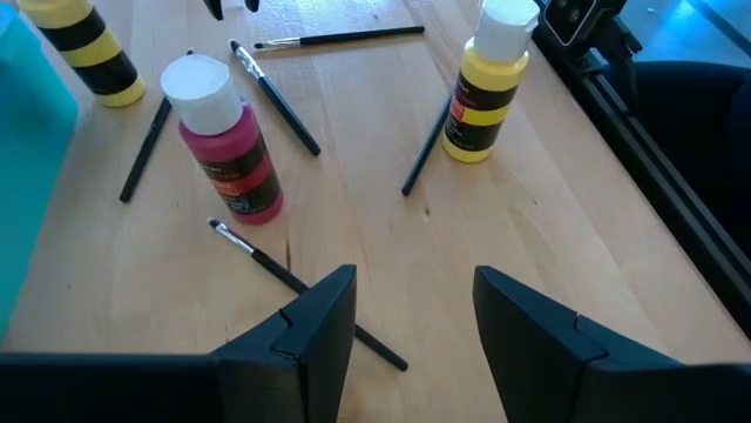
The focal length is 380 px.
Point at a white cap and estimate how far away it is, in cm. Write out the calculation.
Position in the image: (196, 80)
Edges: (182, 57), (226, 129)
Apparent size = √((226 - 182)² + (129 - 57)²) = 84 px
Real size ≈ 3.3 cm
Distance = focal length × real size / apparent size = 380 × 3.3 / 84 = 14.9 cm
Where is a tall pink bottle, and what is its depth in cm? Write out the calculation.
Position in the image: (220, 131)
Edges: (194, 156), (256, 120)
Apparent size = √((256 - 194)² + (156 - 120)²) = 72 px
Real size ≈ 3.2 cm
Distance = focal length × real size / apparent size = 380 × 3.2 / 72 = 16.9 cm
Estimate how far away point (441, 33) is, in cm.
32.4
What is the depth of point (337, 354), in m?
0.08
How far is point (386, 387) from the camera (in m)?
0.19
